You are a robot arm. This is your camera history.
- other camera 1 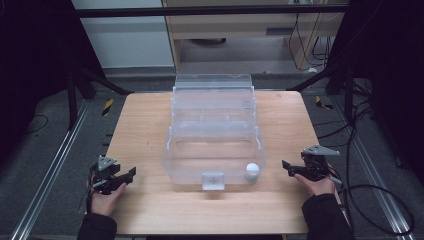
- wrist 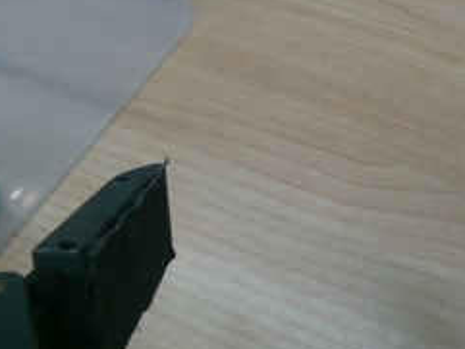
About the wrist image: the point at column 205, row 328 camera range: 13.3 cm
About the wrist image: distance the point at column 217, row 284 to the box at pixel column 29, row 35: 17.4 cm
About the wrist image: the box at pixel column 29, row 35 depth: 23.2 cm
